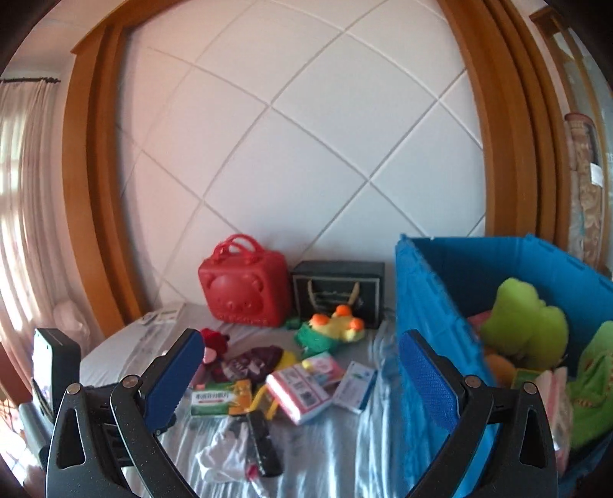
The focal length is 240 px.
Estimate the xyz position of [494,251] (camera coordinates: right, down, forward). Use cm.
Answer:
(48.0, -2.3, 44.5)

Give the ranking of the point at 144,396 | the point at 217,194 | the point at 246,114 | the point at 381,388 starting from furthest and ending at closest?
the point at 217,194
the point at 246,114
the point at 381,388
the point at 144,396

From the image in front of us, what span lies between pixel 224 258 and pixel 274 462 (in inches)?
22.81

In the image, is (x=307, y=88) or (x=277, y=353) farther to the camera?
(x=307, y=88)

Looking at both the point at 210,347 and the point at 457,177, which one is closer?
the point at 210,347

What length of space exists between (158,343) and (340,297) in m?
0.618

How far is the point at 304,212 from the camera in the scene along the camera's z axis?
76.0 centimetres

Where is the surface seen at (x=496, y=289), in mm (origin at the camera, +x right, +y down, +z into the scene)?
(511, 75, 459)

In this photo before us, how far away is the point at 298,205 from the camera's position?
0.757 m

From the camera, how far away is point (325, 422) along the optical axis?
0.378m

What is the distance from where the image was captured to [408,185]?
68.5 cm

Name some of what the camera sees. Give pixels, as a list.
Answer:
- blue crate (425,307)

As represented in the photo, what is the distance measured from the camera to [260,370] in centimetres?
48.3

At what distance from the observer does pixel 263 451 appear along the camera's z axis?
30.3 centimetres

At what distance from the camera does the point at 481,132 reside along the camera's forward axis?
20.72 inches

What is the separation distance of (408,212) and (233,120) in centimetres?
66.9

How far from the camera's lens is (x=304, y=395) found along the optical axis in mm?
388

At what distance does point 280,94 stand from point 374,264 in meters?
0.632
